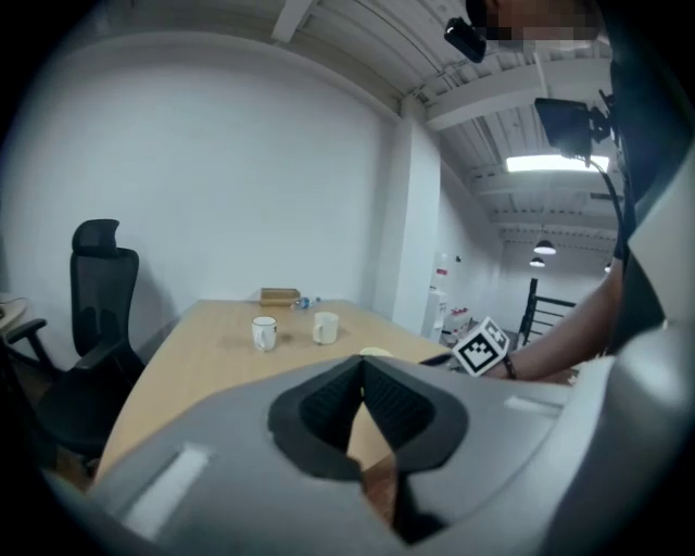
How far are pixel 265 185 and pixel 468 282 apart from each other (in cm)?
345.3

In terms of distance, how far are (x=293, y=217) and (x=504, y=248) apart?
20.040 feet

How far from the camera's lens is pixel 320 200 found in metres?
1.03

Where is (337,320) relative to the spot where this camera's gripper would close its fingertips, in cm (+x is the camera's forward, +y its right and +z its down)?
(47.5, -6.6, 11.4)

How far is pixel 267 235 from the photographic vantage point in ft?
2.92

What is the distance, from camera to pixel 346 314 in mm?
918

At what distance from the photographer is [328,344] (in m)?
0.56

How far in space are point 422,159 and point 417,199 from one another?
0.44 meters

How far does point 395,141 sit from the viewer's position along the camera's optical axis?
1268mm

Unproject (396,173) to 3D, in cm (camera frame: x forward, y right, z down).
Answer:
(126.4, 38.3, -89.6)

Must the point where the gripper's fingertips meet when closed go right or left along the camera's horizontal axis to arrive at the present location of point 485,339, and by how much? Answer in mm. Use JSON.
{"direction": "right", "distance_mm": 203}

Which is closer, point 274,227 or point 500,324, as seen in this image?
point 274,227

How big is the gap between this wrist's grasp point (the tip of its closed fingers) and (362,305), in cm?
128.5

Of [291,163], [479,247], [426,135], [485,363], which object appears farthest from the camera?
[479,247]

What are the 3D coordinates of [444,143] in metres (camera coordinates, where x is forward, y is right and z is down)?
(1.689, 1.251, -1.801)

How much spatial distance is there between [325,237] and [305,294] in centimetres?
41.9

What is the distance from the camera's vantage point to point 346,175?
3.618 feet

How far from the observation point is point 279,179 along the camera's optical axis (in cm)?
86.3

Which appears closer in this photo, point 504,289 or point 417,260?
point 417,260

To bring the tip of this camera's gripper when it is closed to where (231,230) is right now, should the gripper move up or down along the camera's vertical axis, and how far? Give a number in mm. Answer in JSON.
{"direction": "up", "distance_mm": 304}

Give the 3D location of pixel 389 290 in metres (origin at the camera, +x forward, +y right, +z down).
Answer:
(1.298, 0.294, 0.122)

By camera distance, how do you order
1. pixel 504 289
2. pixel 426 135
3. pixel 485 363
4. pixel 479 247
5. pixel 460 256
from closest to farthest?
1. pixel 485 363
2. pixel 426 135
3. pixel 460 256
4. pixel 479 247
5. pixel 504 289

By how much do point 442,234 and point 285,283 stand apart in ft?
6.65

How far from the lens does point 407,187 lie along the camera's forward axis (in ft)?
3.87

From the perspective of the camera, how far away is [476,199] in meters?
2.58

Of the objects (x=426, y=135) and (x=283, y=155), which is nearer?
(x=283, y=155)

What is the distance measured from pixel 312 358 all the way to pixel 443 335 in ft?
7.53
